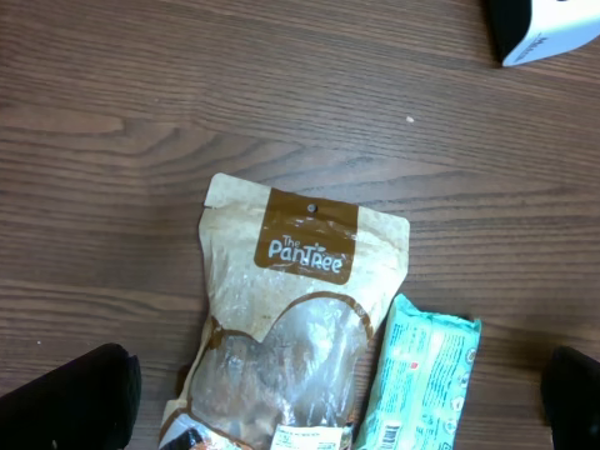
distance camera to the spot at pixel column 141, row 373:
304mm
distance camera to the spot at pixel column 354, row 260:
294mm
distance camera to the spot at pixel column 309, row 368:
284mm
distance camera to the spot at pixel column 334, row 274:
290mm
